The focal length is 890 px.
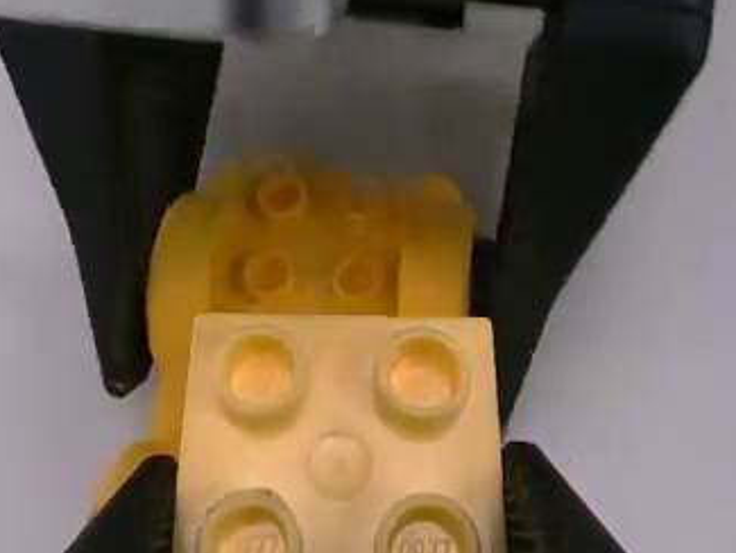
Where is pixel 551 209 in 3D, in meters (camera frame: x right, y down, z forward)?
(0.026, -0.010, 0.127)

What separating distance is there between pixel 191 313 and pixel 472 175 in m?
0.08

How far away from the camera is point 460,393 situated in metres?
0.09

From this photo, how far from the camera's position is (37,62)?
0.13m

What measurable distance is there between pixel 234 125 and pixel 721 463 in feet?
0.40

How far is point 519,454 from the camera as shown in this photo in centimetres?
9.1

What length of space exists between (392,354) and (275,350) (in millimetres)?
13

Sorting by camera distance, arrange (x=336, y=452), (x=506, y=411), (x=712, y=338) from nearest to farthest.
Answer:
1. (x=336, y=452)
2. (x=506, y=411)
3. (x=712, y=338)

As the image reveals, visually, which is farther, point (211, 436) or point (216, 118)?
point (216, 118)

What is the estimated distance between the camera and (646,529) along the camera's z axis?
6.43 inches

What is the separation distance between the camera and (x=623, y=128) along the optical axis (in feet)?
0.39

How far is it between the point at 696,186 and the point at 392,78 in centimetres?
7.0

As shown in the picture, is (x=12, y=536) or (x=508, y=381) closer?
(x=508, y=381)

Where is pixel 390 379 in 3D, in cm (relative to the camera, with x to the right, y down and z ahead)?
(0.2, 1.0, 9.2)

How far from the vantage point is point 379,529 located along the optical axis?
0.09 m

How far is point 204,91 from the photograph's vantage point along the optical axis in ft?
0.57

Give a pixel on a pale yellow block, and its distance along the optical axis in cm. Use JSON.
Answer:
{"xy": [338, 465], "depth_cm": 8.9}

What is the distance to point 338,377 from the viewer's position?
93 millimetres
